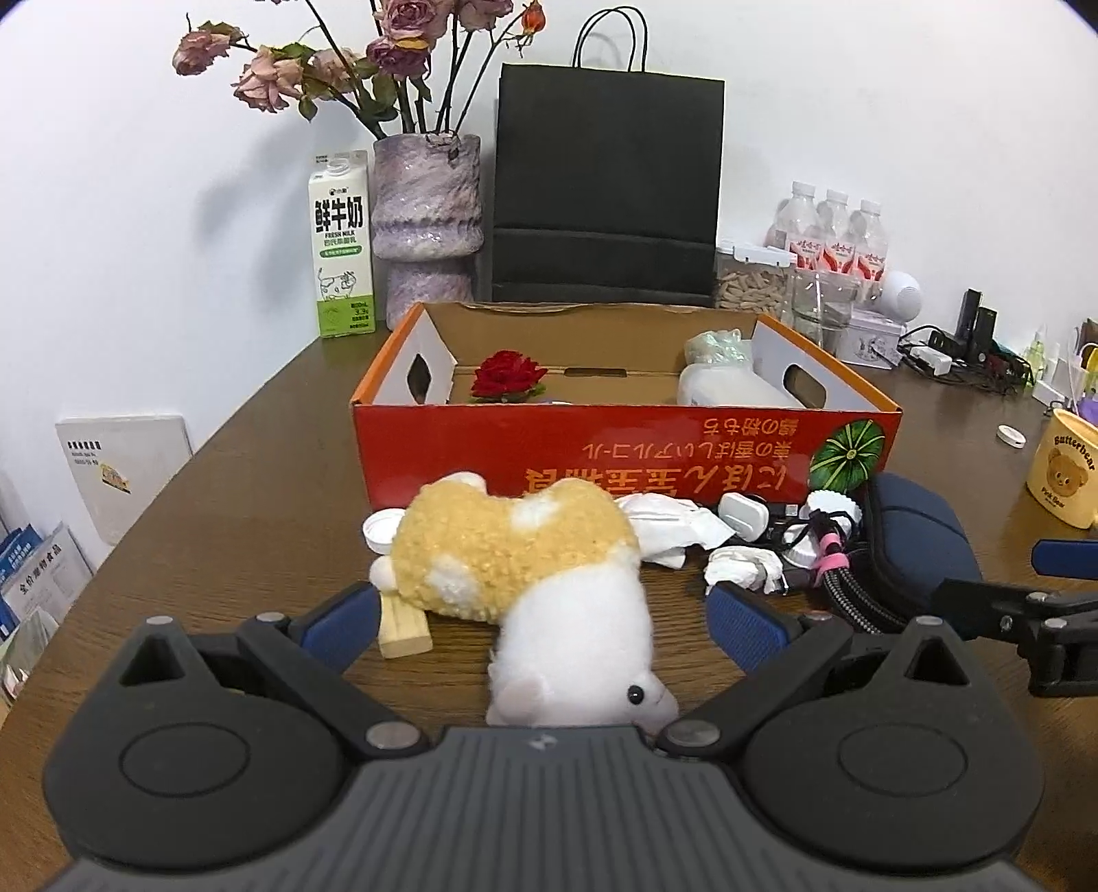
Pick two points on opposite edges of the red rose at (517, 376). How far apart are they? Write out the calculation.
True size: about 5.6 cm
Opposite edges: (474, 376), (543, 376)
Size in the image = 543 - 474 = 69 px
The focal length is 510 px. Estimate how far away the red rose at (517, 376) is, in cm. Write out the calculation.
Depth = focal length * true size / size in the image = 510 * 5.6 / 69 = 41.4 cm
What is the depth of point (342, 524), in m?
0.277
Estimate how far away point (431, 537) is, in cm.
19.9
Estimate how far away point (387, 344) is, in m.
0.325
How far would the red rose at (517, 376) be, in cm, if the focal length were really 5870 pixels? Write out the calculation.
Depth = focal length * true size / size in the image = 5870 * 5.6 / 69 = 476.4 cm
